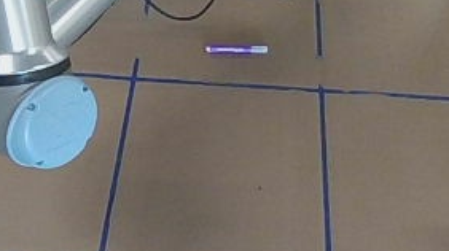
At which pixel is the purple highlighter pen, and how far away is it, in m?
(214, 48), 1.295 m
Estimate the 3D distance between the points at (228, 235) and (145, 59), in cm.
44.3
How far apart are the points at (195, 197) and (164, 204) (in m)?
0.057
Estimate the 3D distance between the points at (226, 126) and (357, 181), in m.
0.276
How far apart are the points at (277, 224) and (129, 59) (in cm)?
48.8
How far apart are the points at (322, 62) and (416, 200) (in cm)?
35.7
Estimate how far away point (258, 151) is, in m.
1.154
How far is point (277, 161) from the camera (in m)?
1.141
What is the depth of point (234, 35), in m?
1.328
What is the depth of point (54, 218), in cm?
107.0
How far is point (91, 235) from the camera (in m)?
1.052
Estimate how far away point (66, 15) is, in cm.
87.7
